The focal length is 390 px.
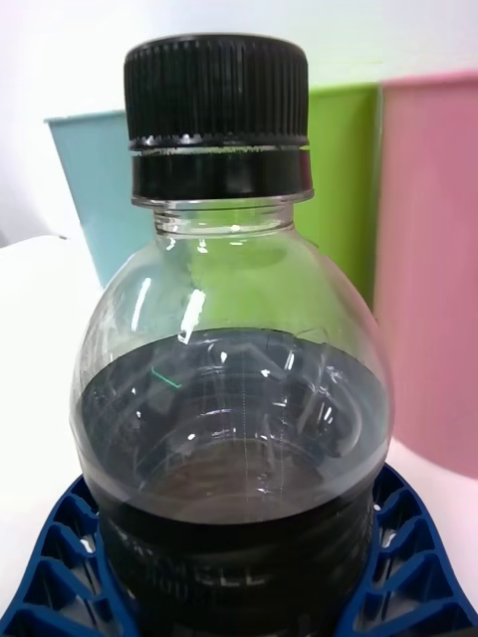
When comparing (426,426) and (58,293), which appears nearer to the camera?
(426,426)

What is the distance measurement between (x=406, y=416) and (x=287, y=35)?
34.1 cm

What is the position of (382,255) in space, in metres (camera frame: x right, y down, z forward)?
(0.090, -0.040, 0.237)

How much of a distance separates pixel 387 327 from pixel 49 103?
64.3cm

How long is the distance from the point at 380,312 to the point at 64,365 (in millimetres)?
322

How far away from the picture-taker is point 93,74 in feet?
1.725

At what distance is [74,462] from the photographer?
29.7 centimetres

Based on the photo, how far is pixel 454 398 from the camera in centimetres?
22.8

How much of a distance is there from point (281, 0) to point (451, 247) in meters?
0.294

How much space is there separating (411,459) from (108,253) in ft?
1.060

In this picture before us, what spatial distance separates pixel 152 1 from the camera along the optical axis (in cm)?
41.8

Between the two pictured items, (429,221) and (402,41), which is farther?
(402,41)

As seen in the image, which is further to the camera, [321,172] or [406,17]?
[406,17]

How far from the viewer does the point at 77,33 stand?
0.510 meters

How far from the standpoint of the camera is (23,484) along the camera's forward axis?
11.16 inches

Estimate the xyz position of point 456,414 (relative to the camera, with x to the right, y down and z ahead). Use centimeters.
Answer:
(13.2, 5.6, 23.2)

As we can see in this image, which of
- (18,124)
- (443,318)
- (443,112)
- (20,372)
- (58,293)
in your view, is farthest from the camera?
(18,124)

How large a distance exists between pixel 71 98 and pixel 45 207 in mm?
272

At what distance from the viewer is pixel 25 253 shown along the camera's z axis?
2.574 ft

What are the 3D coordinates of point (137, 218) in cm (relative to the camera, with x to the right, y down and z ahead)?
(-9.0, -9.6, 36.3)

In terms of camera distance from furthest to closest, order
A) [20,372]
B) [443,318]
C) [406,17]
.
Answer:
1. [20,372]
2. [406,17]
3. [443,318]

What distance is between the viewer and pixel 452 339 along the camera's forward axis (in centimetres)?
21.3

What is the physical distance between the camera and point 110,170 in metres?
0.342
